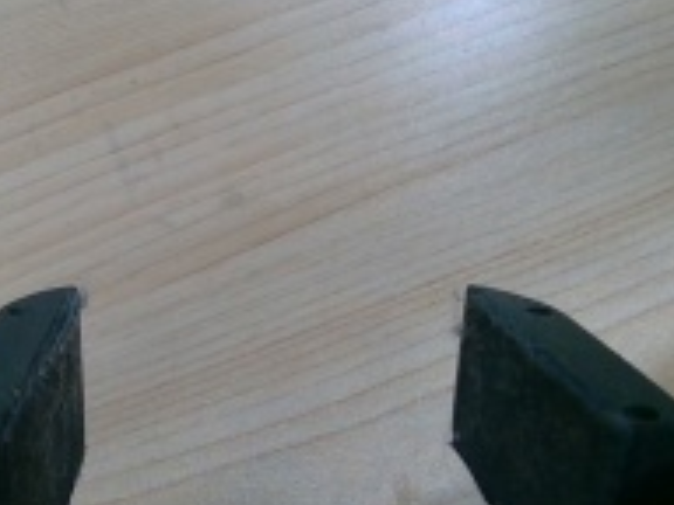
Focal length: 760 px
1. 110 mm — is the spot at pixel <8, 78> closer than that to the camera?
No
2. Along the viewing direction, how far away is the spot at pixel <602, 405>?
77 mm
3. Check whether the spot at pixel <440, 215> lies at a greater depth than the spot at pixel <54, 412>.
Yes
